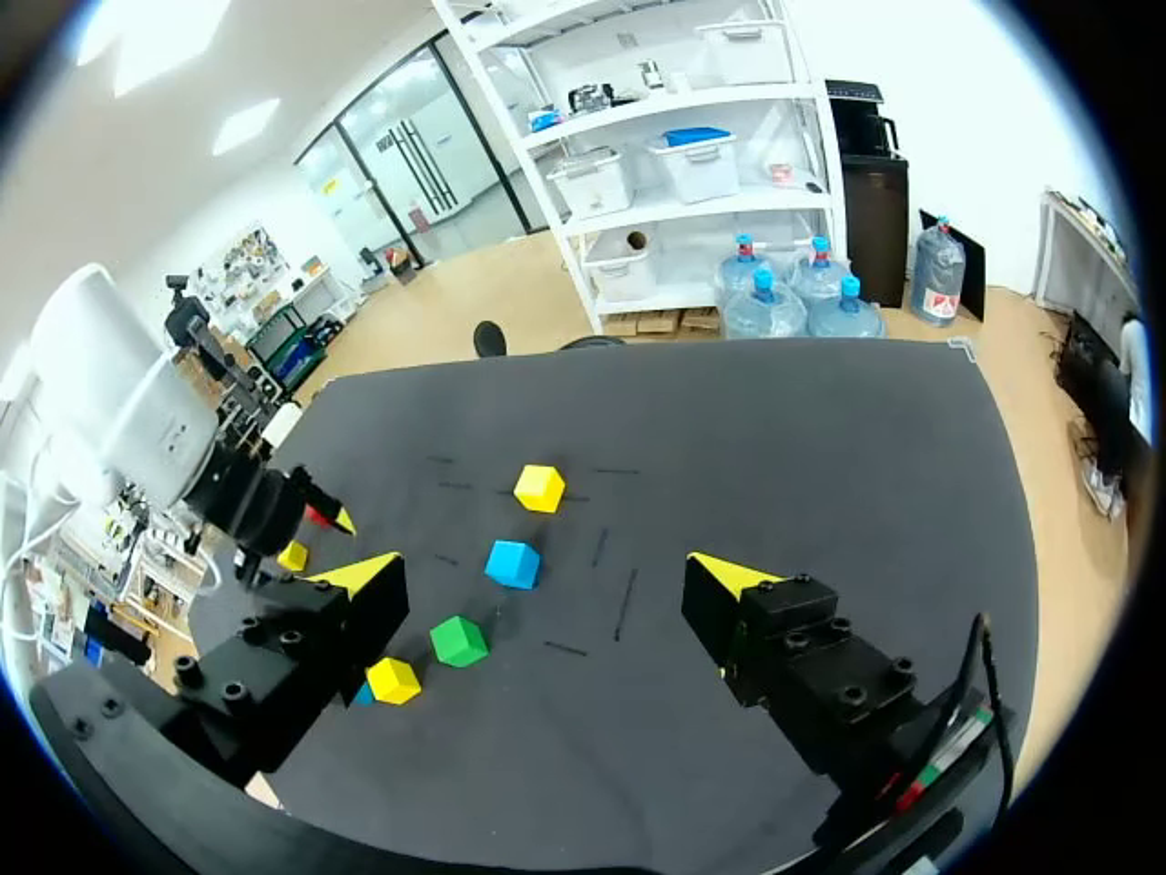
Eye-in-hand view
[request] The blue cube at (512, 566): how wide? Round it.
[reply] 4 centimetres
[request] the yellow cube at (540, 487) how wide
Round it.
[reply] 4 centimetres
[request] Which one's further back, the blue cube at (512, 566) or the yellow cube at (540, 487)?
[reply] The yellow cube
